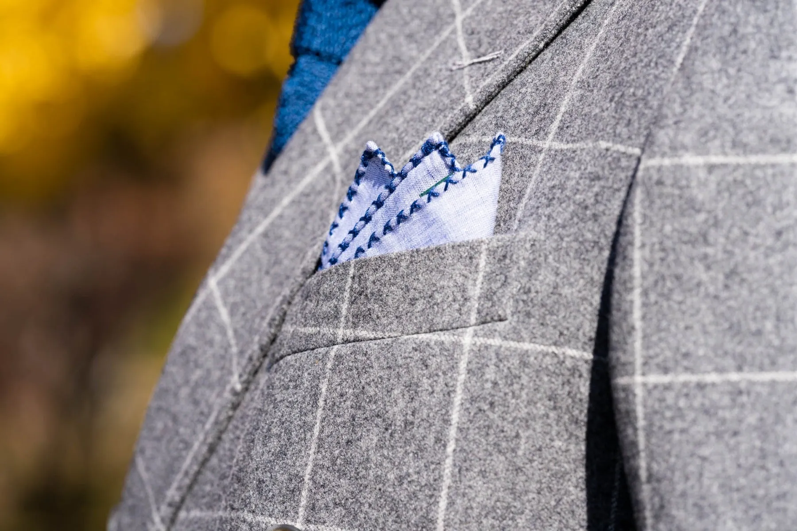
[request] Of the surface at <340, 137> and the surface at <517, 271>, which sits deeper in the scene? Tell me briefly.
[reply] Probably the surface at <340, 137>.
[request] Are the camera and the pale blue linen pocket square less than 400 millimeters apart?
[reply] Nope.
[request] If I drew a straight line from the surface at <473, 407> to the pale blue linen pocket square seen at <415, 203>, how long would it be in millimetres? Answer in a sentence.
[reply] My estimate is 95 millimeters.
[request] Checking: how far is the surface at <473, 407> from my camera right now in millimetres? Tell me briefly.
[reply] 454 millimeters.
